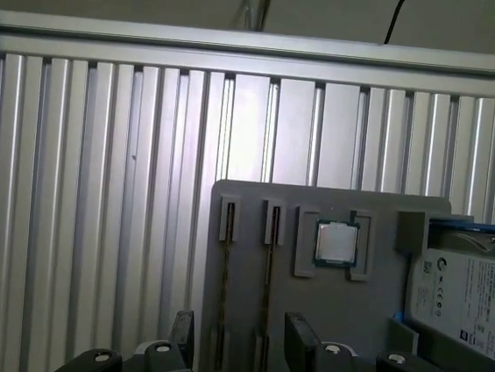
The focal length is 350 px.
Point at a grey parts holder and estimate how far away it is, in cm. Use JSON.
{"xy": [262, 224], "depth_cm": 29.1}
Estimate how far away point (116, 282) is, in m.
0.301
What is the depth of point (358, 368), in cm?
11.3
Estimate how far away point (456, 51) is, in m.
0.296
